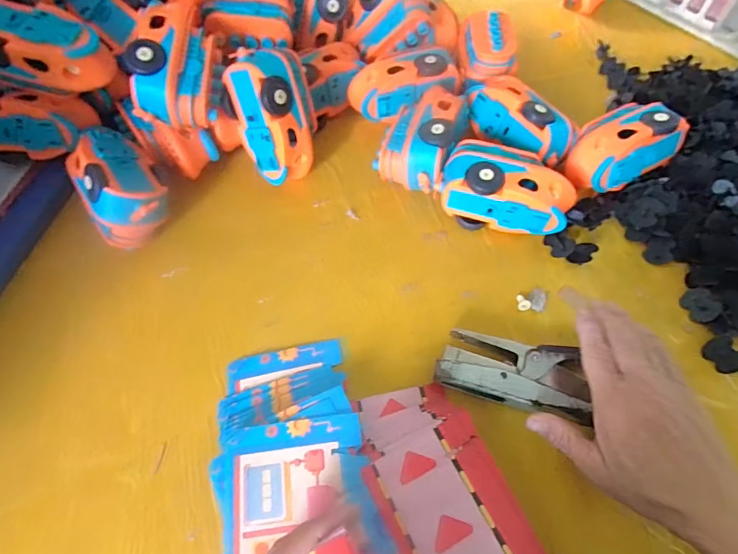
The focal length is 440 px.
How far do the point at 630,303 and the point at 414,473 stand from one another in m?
0.291

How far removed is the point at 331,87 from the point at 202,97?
6.64 inches

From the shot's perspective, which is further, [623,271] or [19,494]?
[623,271]

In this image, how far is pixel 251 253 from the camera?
0.488 metres

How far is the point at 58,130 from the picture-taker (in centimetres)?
47.4

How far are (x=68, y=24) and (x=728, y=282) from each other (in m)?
0.702

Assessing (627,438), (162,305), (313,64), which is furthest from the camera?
(313,64)

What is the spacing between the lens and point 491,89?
50.9 centimetres

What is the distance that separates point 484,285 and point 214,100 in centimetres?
34.8

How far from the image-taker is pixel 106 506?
366mm

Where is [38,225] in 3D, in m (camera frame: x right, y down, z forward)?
(-0.371, -0.057, 0.492)

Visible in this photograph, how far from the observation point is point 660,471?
0.304m

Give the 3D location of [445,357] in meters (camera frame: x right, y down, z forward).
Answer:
(0.070, 0.074, 0.398)

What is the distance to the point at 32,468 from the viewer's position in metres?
0.382

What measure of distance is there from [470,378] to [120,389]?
12.70 inches

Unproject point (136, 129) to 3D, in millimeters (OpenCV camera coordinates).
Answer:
(-264, -168, 498)

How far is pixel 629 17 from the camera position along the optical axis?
697mm

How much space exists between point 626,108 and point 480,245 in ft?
0.830

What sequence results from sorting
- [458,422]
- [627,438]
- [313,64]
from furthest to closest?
[313,64]
[458,422]
[627,438]

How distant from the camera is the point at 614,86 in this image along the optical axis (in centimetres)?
60.6

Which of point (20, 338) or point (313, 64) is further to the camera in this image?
point (313, 64)

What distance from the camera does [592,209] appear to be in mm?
501

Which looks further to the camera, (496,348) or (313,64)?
(313,64)
